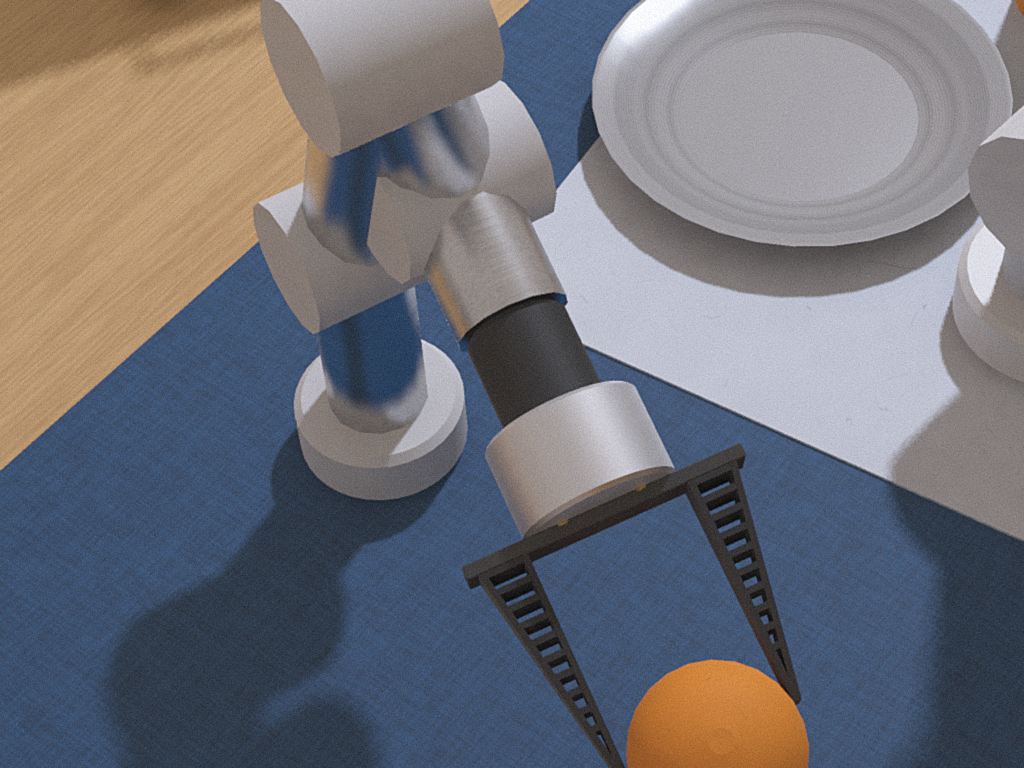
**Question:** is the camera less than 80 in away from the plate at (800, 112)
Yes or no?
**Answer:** Yes

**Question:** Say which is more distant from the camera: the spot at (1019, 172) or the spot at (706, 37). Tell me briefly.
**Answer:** Farther: the spot at (706, 37)

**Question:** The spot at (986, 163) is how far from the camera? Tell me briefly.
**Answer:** About 40.4 in.

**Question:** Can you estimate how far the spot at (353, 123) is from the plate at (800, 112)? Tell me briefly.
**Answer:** Straight line: 19.1 in.

